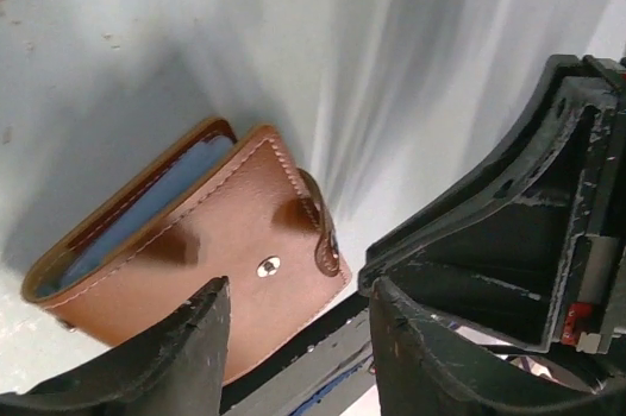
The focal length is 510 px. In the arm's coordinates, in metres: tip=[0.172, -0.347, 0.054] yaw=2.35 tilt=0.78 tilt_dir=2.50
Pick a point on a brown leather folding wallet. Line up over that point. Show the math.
Brown leather folding wallet: at (218, 214)
Spot straight below the gripper: (246, 246)
Error right in the picture ≈ -0.008 m
Error up in the picture ≈ 0.019 m
Picture right, in the arm's axes = (cos(yaw), sin(yaw)) = (cos(2.35), sin(2.35)) = (-0.703, 0.711)
Picture up, in the arm's axes = (-sin(yaw), cos(yaw)) = (-0.711, -0.703)
Move = error right * picture right + error up * picture up = -0.008 * (-0.703, 0.711) + 0.019 * (-0.711, -0.703) = (-0.008, -0.019) m
New position = tip + move = (0.172, -0.347) + (-0.008, -0.019) = (0.164, -0.366) m
Length of the move = sqrt((-0.008)^2 + (-0.019)^2) = 0.021 m
Lined up before moving (within 0.02 m)? 0.021 >= 0.02, so no
